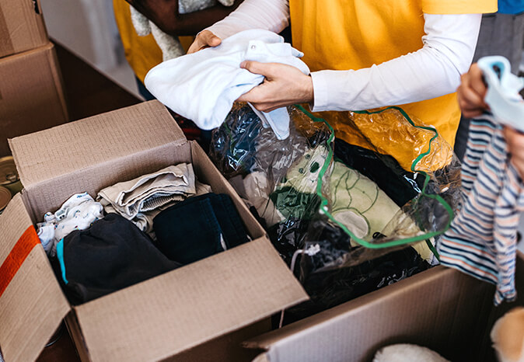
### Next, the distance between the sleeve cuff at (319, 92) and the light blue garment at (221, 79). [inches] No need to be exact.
9 in

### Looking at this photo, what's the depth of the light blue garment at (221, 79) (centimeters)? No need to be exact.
153 cm

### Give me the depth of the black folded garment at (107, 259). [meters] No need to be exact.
1.49 m

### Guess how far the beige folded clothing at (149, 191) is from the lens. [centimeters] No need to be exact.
165 cm

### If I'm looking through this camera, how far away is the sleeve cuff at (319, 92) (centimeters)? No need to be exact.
162 cm

